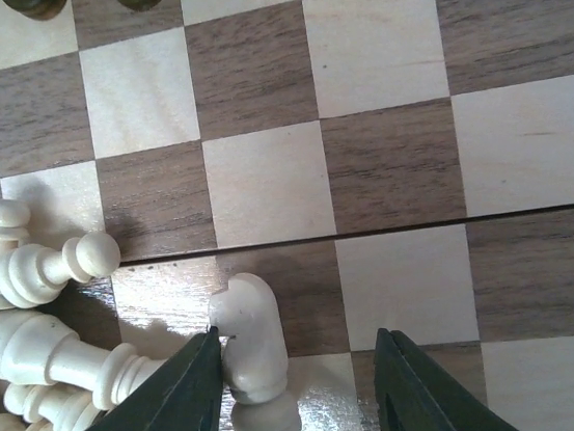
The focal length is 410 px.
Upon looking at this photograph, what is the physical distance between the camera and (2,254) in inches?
4.01

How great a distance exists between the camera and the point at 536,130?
9.1 cm

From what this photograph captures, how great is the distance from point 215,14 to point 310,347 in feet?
0.29

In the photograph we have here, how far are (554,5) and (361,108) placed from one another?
4.7 cm

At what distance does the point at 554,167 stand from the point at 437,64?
35mm

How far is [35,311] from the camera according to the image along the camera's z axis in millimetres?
104

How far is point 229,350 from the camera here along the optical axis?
9.2 cm

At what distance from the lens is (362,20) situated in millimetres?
95

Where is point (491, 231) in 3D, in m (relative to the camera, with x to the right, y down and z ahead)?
(0.047, 0.004, 0.094)

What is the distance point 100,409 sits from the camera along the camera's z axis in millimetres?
97

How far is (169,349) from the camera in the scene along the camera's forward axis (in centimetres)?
10.9

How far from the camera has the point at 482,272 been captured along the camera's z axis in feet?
0.31

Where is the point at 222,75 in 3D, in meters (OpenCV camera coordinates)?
(-0.016, -0.035, 0.102)

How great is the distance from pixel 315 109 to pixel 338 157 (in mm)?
13

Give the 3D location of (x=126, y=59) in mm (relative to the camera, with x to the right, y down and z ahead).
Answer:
(-42, -41, 106)

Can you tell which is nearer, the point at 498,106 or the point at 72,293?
the point at 498,106

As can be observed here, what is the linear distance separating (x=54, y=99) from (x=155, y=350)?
7.4cm

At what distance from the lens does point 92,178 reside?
0.358 feet

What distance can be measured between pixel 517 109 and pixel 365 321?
0.06 m
